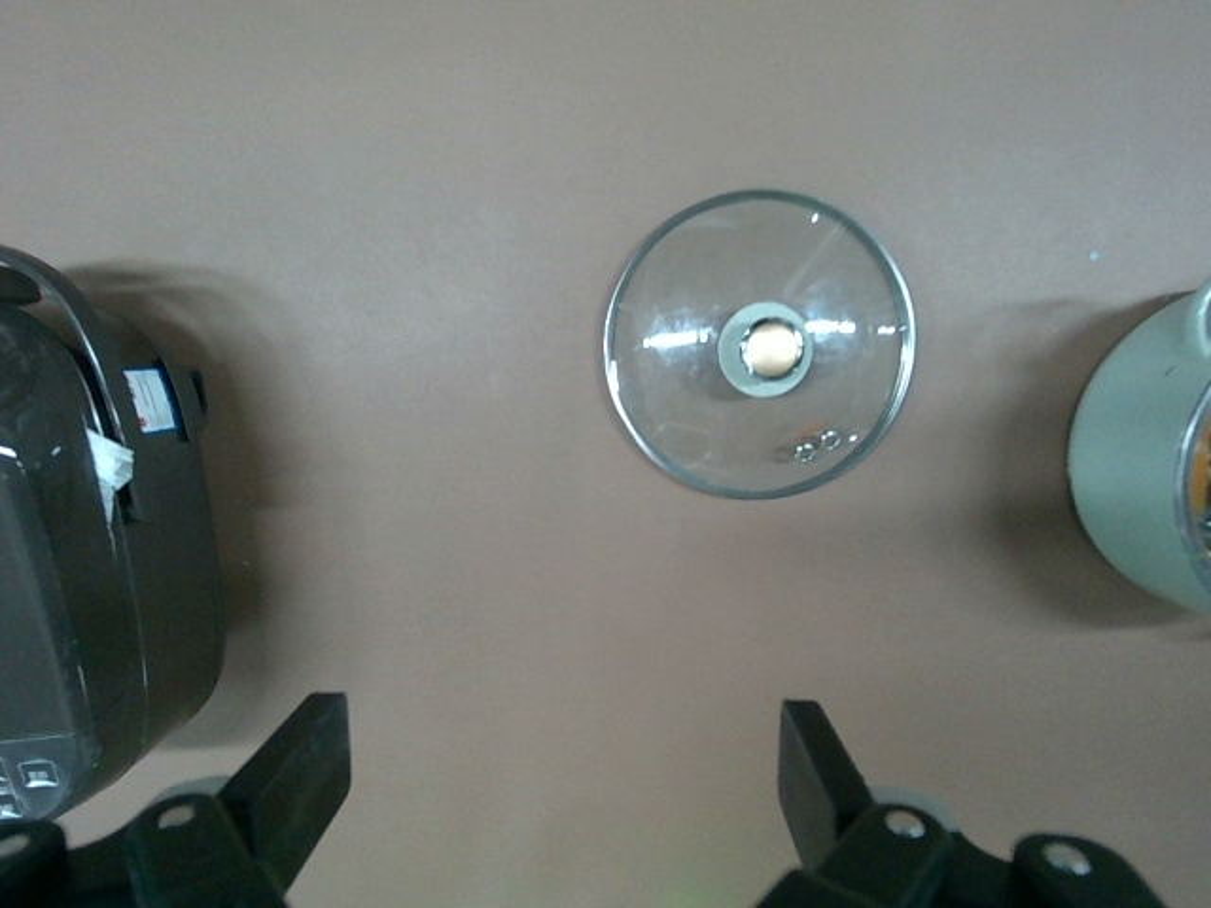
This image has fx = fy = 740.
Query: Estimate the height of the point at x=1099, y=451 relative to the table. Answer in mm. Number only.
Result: 52
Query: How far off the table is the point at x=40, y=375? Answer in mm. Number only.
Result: 156
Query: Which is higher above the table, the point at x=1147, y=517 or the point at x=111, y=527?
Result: point at x=111, y=527
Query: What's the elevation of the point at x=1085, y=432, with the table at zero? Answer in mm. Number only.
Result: 32
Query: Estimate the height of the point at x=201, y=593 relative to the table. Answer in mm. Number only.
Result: 73
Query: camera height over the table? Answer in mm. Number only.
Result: 589
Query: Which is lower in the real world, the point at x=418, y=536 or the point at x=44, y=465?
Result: point at x=418, y=536
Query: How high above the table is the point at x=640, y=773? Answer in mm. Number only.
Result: 0
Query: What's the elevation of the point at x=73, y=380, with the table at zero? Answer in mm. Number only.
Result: 151
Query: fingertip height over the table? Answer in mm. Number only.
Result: 436
